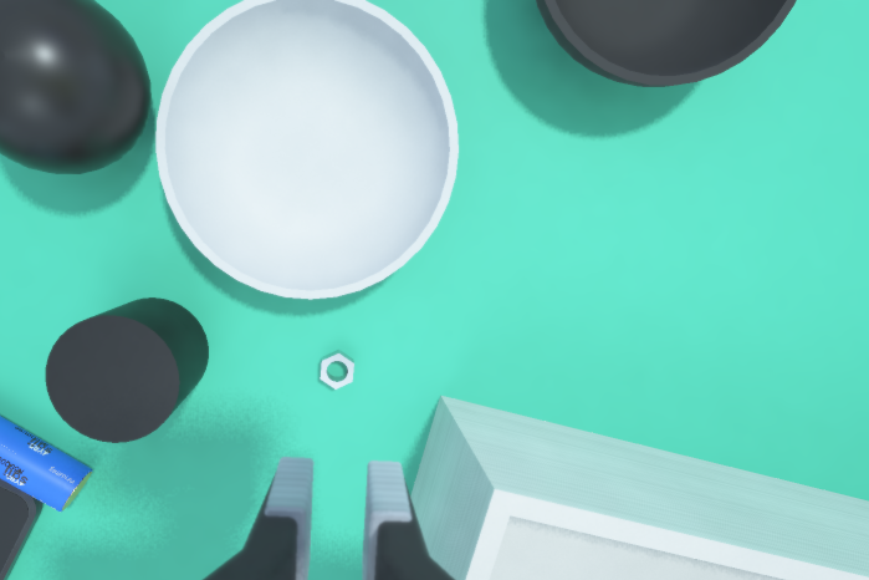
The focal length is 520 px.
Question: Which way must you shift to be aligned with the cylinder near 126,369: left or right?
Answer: Left

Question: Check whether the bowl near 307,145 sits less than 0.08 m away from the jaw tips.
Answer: No

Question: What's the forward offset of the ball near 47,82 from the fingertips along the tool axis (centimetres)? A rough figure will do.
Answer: 5 cm

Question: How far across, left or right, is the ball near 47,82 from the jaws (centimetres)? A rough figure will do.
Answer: Left: 8 cm

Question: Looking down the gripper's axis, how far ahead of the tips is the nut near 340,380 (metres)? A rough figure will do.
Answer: 0.10 m

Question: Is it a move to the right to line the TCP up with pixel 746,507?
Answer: Yes

